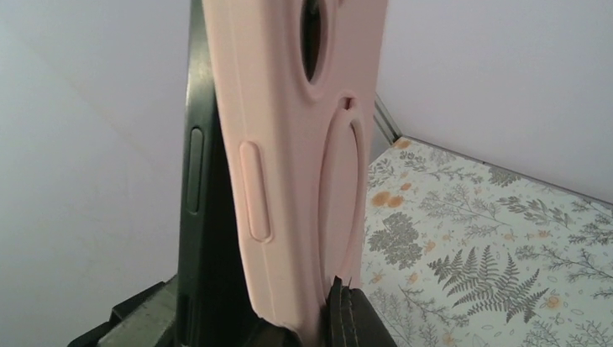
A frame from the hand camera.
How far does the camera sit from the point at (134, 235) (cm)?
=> 75.4 centimetres
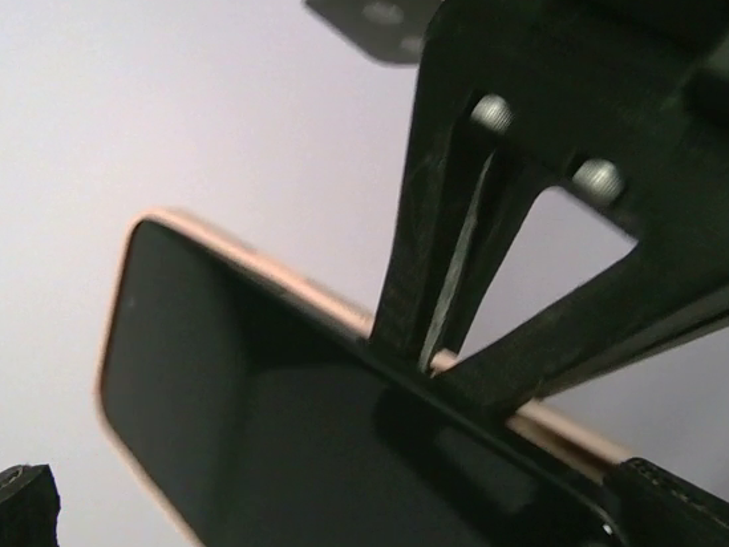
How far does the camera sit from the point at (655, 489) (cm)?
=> 8.2 centimetres
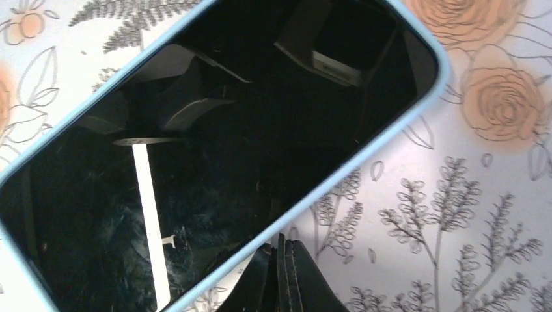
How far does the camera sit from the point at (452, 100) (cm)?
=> 9.7 centimetres
